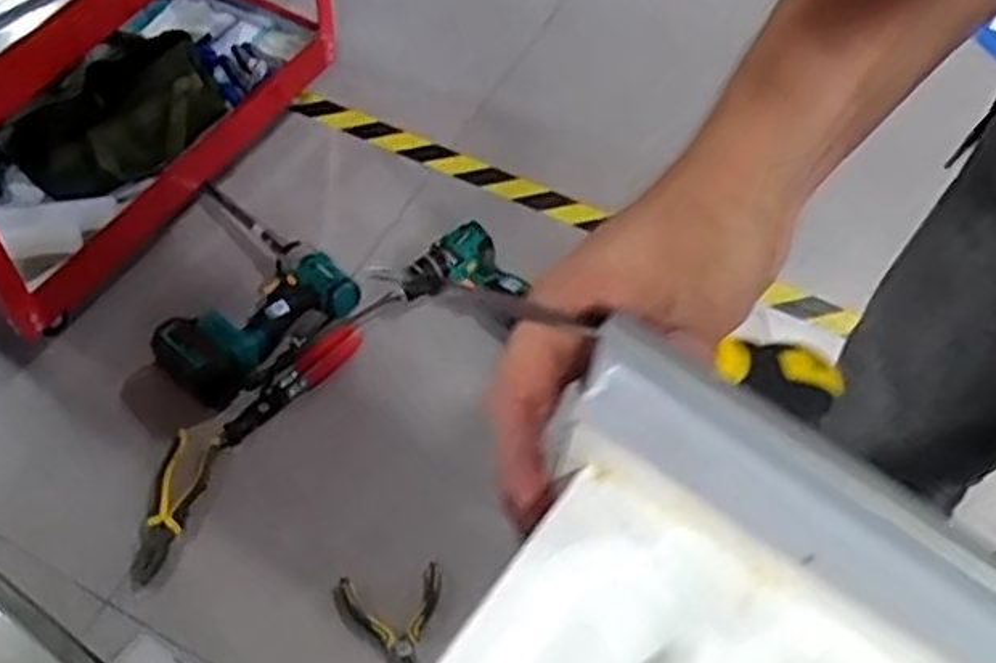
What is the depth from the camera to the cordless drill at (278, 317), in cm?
128.8
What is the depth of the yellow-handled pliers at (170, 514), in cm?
112.3
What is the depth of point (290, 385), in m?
1.232
